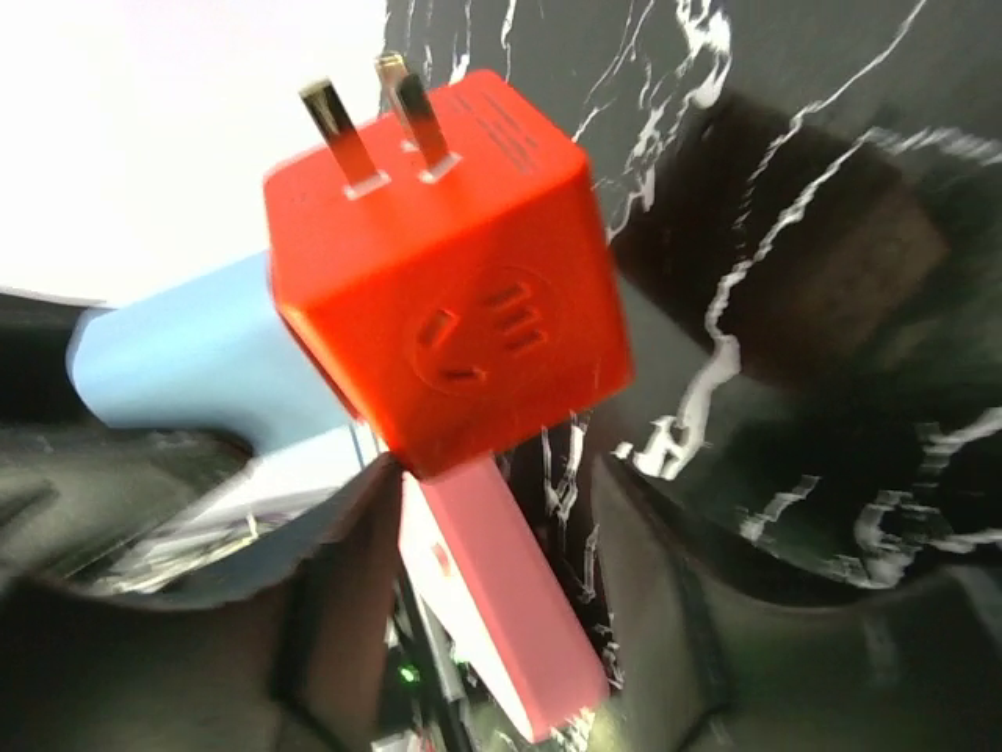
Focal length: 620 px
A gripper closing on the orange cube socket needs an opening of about 5.6 cm.
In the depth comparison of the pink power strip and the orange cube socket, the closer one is the orange cube socket.
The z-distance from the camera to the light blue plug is 11.7 cm.
